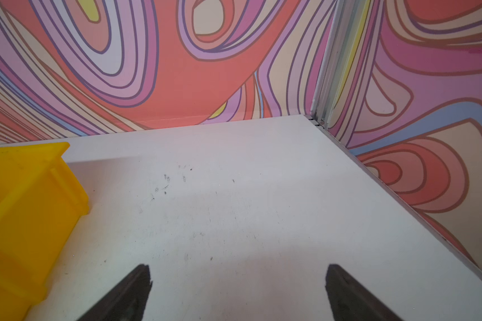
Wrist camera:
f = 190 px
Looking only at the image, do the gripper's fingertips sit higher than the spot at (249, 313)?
Yes.
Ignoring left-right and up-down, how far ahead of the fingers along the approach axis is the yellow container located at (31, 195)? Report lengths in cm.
Roughly 7.6 cm ahead of the tips.
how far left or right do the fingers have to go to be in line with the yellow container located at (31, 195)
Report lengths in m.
Roughly 0.176 m to the left.
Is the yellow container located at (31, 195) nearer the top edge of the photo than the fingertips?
Yes.
